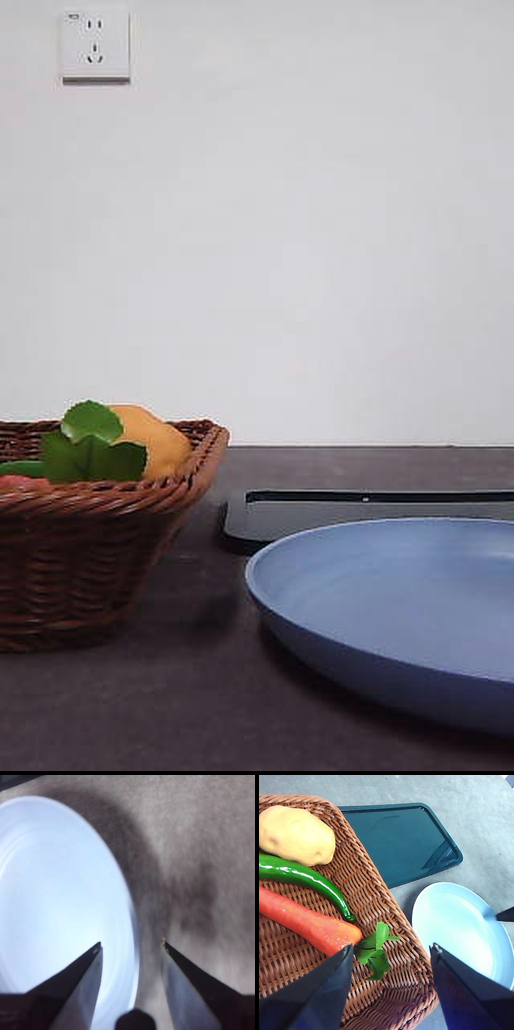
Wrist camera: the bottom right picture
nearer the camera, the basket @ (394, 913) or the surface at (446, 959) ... the surface at (446, 959)
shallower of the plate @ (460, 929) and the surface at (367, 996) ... the surface at (367, 996)
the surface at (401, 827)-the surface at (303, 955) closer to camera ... the surface at (303, 955)
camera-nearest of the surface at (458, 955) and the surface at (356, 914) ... the surface at (356, 914)
